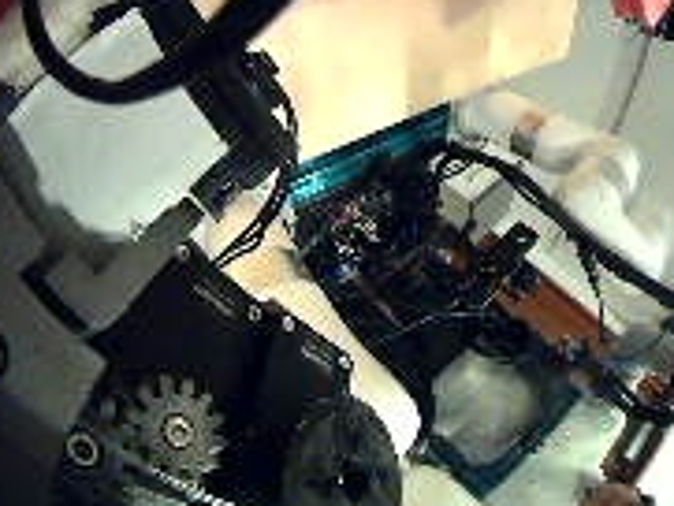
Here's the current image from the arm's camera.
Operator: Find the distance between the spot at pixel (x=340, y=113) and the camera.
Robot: 28.5 cm
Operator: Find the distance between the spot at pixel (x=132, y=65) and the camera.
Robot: 15.5 cm
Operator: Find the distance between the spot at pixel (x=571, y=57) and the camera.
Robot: 68.4 cm
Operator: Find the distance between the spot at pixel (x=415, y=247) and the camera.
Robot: 75.8 cm
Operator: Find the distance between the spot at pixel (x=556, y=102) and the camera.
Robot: 87.3 cm
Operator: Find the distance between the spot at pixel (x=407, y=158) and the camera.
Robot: 46.9 cm
